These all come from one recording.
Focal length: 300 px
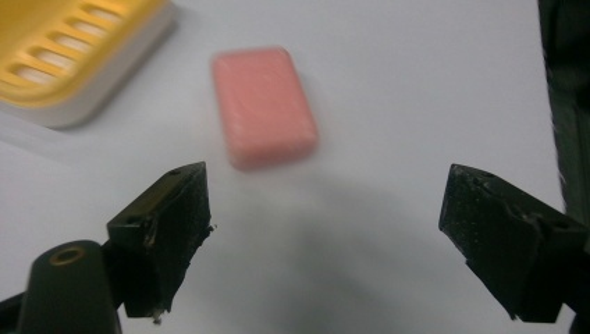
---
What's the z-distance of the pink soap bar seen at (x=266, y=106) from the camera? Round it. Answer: 17 centimetres.
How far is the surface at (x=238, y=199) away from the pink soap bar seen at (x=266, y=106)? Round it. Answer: 6 centimetres.
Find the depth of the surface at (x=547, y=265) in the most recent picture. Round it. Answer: 6 centimetres.
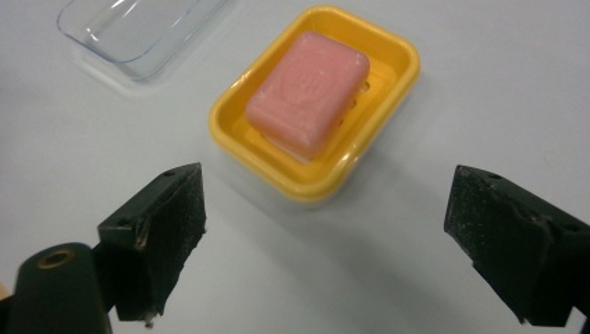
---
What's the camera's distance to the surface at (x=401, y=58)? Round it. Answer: 20 centimetres.
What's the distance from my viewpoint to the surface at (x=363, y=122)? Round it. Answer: 20 centimetres.
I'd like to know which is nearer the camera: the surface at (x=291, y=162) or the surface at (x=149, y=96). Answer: The surface at (x=291, y=162).
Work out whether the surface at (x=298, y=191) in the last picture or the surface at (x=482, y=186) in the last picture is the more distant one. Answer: The surface at (x=298, y=191) in the last picture.
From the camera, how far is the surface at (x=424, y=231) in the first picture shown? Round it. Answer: 18 centimetres.
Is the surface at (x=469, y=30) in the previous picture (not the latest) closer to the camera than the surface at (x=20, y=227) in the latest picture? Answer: No.
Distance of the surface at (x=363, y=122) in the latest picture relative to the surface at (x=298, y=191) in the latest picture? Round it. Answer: 7 centimetres.
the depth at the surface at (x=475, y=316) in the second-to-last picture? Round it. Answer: 16 centimetres.
